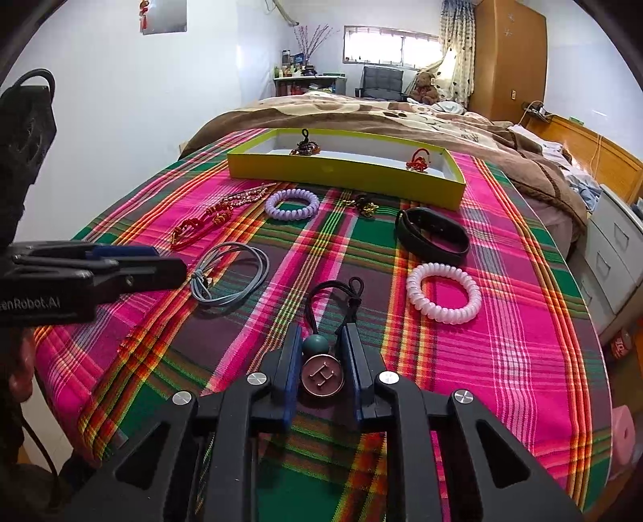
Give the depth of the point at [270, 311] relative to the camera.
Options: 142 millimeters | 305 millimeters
142 millimeters
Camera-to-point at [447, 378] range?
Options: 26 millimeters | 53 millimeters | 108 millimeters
108 millimeters
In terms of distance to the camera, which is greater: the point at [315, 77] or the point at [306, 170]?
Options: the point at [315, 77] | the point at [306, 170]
the point at [315, 77]
